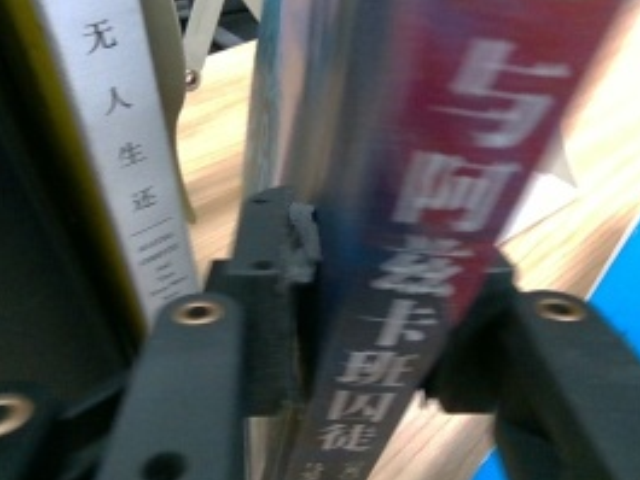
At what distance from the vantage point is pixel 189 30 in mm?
253

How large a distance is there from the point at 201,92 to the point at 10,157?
0.275 metres

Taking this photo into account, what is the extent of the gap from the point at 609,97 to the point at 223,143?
9.21 inches

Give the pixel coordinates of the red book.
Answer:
(406, 247)

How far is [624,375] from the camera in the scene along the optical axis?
2.44 inches

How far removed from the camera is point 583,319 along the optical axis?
7.3 cm

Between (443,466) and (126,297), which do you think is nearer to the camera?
(126,297)

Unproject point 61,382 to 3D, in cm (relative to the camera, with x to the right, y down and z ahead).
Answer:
(-5.0, 2.7, 10.0)

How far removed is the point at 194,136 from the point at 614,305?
0.750 feet

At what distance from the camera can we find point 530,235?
235 mm

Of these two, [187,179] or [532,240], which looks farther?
[187,179]

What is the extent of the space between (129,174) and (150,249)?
0.019m

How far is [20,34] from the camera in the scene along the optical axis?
0.232 feet

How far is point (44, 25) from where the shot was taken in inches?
2.78

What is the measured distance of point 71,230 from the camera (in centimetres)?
9.2

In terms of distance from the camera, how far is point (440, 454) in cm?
16.6

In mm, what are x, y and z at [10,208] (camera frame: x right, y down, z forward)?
(-47, -5, 80)

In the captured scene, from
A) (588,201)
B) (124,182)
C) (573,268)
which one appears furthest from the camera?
(588,201)
